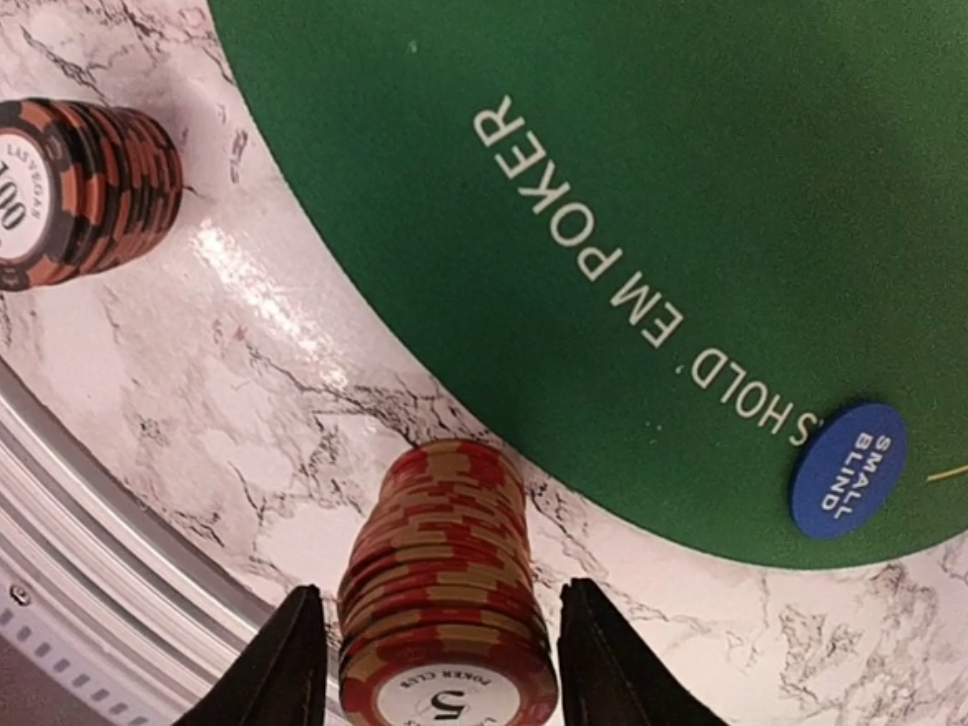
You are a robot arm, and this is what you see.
1. State the lateral offset of the blue button with respect to the gripper tips. Reply in plain English.
About 128 millimetres right, I think.
2. What's the depth to the blue button? Reply in plain English.
The depth is 143 millimetres.
